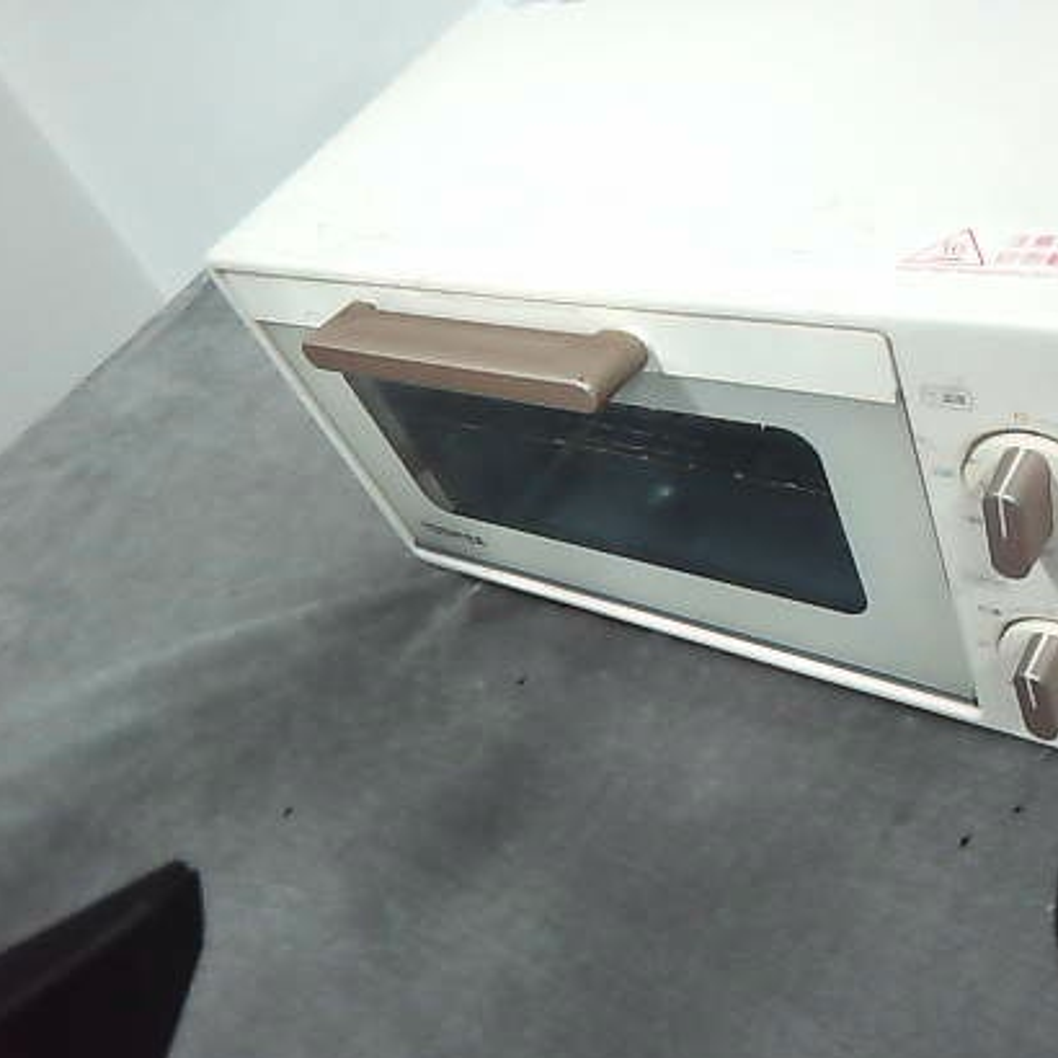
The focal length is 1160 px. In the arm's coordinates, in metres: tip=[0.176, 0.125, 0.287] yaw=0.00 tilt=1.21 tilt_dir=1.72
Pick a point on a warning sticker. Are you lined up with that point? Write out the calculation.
Warning sticker: at (1015, 251)
Spot straight below the gripper: below the picture
Offset right in the picture ≈ 0.076 m
Offset up in the picture ≈ 0.194 m
Picture right, in the arm's axes = (cos(yaw), sin(yaw)) = (cos(0.00), sin(0.00)) = (1.000, 0.000)
Picture up, in the arm's axes = (-sin(yaw), cos(yaw)) = (0.000, 1.000)
Move = offset right * picture right + offset up * picture up = 0.076 * (1.000, 0.000) + 0.194 * (0.000, 1.000) = (0.076, 0.194) m
Target = tip + move = (0.176, 0.125) + (0.076, 0.194) = (0.252, 0.319) m
Length of the move = sqrt(0.076^2 + 0.194^2) = 0.208 m
Lined up (within 0.02 m)? 0.208 >= 0.02, so no
